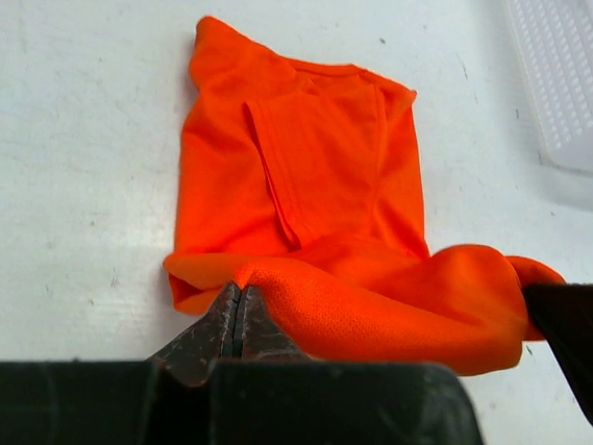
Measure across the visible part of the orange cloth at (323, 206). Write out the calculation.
Real size: about 24.9 cm
Opposite edges: (181, 159), (541, 280)
Apparent size = sqrt((541 - 181)^2 + (280 - 159)^2) = 380 px
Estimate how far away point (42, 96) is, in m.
0.30
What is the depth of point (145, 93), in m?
0.33
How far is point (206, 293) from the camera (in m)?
0.26
